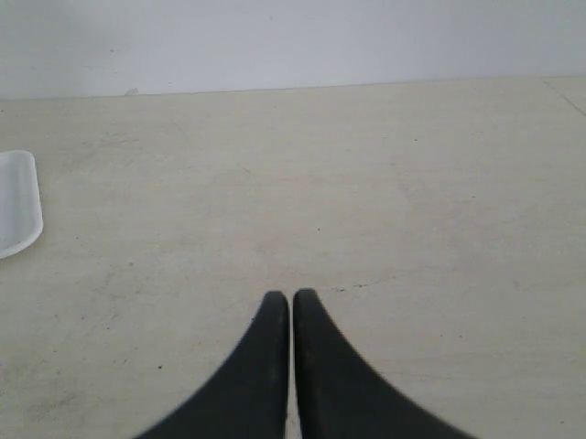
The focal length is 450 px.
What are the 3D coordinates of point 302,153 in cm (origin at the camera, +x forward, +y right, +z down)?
(50.4, 1.2, -5.5)

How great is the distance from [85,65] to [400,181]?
47.4 cm

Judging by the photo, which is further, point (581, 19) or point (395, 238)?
point (581, 19)

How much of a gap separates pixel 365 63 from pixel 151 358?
0.486 metres

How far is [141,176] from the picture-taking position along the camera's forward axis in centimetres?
48.0

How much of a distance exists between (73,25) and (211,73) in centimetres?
18.8

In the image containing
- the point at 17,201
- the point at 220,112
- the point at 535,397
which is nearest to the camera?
the point at 535,397

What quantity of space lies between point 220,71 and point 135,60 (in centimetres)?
11.7

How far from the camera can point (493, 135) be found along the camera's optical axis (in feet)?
1.684

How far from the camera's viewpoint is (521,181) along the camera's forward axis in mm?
437

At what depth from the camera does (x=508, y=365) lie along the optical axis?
27.8 cm

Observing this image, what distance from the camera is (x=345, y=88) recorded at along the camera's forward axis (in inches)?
25.55

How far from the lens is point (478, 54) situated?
2.030 ft

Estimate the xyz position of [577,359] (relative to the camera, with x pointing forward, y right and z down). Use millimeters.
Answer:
(278, 175, 97)

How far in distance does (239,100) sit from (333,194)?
10.54 inches

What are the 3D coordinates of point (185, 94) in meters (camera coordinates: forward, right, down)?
(0.660, -0.155, -0.157)

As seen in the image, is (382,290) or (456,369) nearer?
(456,369)

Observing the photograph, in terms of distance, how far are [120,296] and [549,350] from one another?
295 mm

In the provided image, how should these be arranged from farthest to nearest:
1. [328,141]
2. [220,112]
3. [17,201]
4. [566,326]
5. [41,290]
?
[220,112] → [328,141] → [17,201] → [41,290] → [566,326]

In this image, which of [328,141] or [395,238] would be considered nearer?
[395,238]

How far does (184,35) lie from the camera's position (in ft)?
2.007

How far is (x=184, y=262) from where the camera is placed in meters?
0.367

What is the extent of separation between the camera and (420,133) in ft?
1.731
